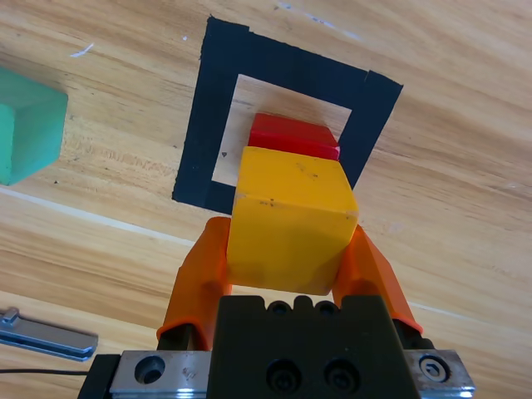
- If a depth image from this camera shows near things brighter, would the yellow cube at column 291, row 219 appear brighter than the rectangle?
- Yes.
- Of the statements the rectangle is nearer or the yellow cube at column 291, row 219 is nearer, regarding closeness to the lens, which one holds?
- The yellow cube is nearer.
